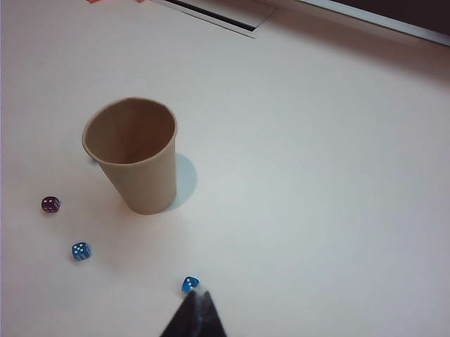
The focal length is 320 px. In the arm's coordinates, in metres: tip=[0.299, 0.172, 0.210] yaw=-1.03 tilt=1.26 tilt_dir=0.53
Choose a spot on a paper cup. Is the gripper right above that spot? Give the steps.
Paper cup: at (129, 136)
Spot straight below the gripper: below the picture
Gap right in the picture: about -0.087 m
Gap up in the picture: about 0.185 m
Picture right, in the arm's axes = (cos(yaw), sin(yaw)) = (cos(-1.03), sin(-1.03)) = (0.515, -0.857)
Picture up, in the arm's axes = (-sin(yaw), cos(yaw)) = (0.857, 0.515)
Move = gap right * picture right + gap up * picture up = -0.087 * (0.515, -0.857) + 0.185 * (0.857, 0.515) = (0.114, 0.170) m
New position = tip + move = (0.299, 0.172) + (0.114, 0.170) = (0.413, 0.342) m
Length of the move = sqrt(0.114^2 + 0.170^2) = 0.205 m
Lined up (within 0.02 m)? 0.205 >= 0.02, so no
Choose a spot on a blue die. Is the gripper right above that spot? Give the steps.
Blue die: at (80, 249)
Spot straight below the gripper: below the picture
Gap right in the picture: about -0.118 m
Gap up in the picture: about 0.092 m
Picture right, in the arm's axes = (cos(yaw), sin(yaw)) = (cos(-1.03), sin(-1.03)) = (0.515, -0.857)
Picture up, in the arm's axes = (-sin(yaw), cos(yaw)) = (0.857, 0.515)
Move = gap right * picture right + gap up * picture up = -0.118 * (0.515, -0.857) + 0.092 * (0.857, 0.515) = (0.018, 0.149) m
New position = tip + move = (0.299, 0.172) + (0.018, 0.149) = (0.317, 0.321) m
Length of the move = sqrt(0.018^2 + 0.149^2) = 0.150 m
Lined up (within 0.02 m)? 0.150 >= 0.02, so no
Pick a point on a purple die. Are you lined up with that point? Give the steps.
Purple die: at (50, 203)
Spot straight below the gripper: below the picture
Gap right in the picture: about -0.160 m
Gap up in the picture: about 0.137 m
Picture right, in the arm's axes = (cos(yaw), sin(yaw)) = (cos(-1.03), sin(-1.03)) = (0.515, -0.857)
Picture up, in the arm's axes = (-sin(yaw), cos(yaw)) = (0.857, 0.515)
Move = gap right * picture right + gap up * picture up = -0.160 * (0.515, -0.857) + 0.137 * (0.857, 0.515) = (0.035, 0.208) m
New position = tip + move = (0.299, 0.172) + (0.035, 0.208) = (0.334, 0.380) m
Length of the move = sqrt(0.035^2 + 0.208^2) = 0.211 m
Lined up (within 0.02 m)? 0.211 >= 0.02, so no
